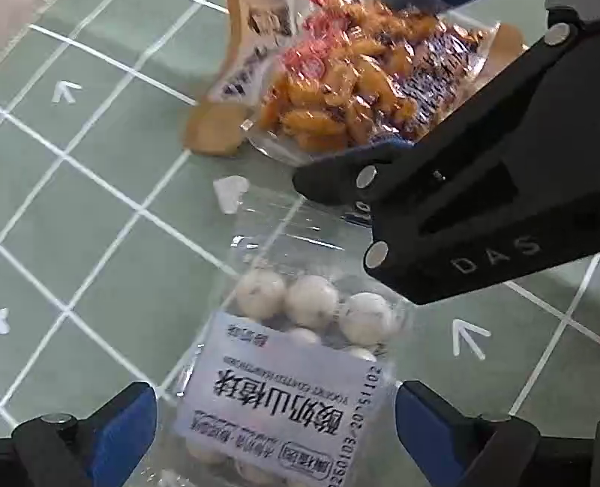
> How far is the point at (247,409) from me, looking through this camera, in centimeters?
14.8 centimeters
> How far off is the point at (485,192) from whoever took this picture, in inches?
4.1 inches
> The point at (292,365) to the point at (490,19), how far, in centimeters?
16.2 centimeters
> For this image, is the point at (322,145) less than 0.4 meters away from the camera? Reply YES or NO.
YES
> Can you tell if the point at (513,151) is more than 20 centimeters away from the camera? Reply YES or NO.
NO
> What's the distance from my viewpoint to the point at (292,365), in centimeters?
15.0 centimeters
